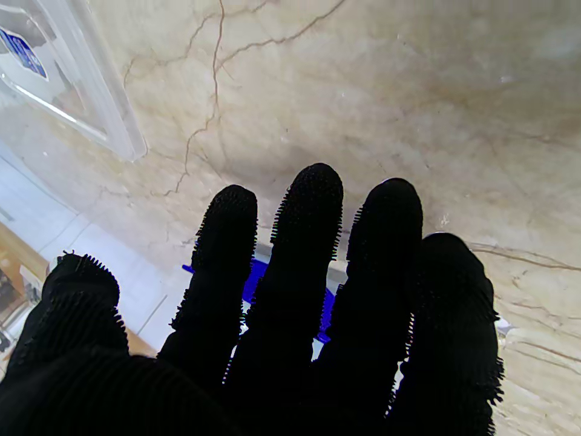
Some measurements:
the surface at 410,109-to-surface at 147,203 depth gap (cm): 25.7
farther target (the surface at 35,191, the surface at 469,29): surface at 35,191
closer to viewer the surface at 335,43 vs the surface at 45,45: surface at 335,43
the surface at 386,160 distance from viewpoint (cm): 13.8
